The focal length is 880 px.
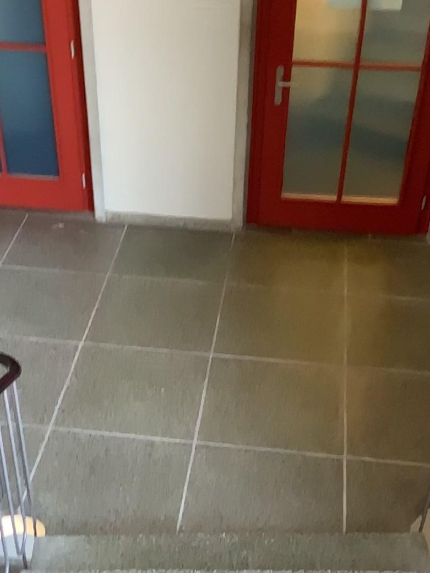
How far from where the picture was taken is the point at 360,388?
4497 mm

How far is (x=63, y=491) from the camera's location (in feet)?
12.8

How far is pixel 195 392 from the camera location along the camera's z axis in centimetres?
451

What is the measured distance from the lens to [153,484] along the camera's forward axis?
3.98m

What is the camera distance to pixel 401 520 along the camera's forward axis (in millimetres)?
3897

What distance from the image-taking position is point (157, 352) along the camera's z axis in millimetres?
4781

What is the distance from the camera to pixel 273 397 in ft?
14.7

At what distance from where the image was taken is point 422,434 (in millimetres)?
4252
